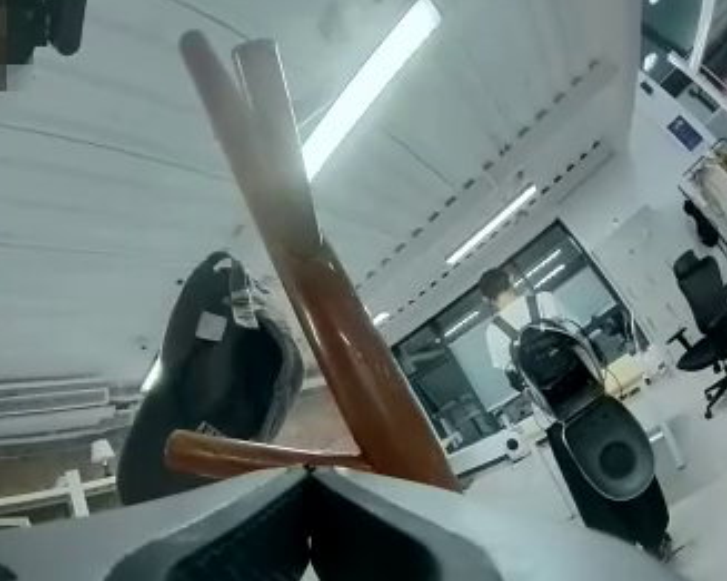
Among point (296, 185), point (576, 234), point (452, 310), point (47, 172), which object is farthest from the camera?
point (452, 310)

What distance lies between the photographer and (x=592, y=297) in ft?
14.263

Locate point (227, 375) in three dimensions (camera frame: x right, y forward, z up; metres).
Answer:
(-0.135, 0.313, -0.086)

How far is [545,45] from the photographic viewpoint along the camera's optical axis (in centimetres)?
206.2

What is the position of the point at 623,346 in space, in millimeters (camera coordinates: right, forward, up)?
(3572, 4057, -717)

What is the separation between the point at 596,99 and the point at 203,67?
13.990 ft

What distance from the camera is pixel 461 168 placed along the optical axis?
289.2 cm

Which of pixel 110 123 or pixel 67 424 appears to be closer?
pixel 110 123

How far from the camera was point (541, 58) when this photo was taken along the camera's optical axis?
7.101ft

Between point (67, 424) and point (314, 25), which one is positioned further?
point (67, 424)

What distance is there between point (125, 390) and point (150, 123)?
9.424 feet

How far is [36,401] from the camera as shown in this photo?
204.5 cm

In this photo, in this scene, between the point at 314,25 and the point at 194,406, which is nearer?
the point at 194,406

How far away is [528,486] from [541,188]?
12.146 ft

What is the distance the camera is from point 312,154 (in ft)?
4.868

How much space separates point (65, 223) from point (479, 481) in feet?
17.460

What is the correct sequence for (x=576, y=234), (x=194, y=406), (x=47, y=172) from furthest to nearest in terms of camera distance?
(x=576, y=234)
(x=47, y=172)
(x=194, y=406)

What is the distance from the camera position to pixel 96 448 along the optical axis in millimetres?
2224

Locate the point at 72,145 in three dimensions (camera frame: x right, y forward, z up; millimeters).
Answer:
(-1284, 1109, 677)

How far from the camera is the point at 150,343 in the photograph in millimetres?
2716

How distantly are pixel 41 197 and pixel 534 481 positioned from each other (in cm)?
503.8

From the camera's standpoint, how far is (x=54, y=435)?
93.95 inches

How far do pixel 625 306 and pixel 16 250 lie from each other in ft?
20.015
